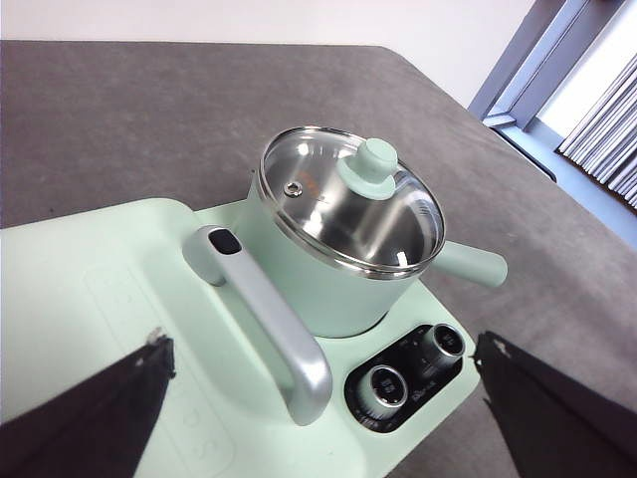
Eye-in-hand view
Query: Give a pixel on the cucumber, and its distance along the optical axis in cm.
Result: I can't tell, because I don't see any cucumber.
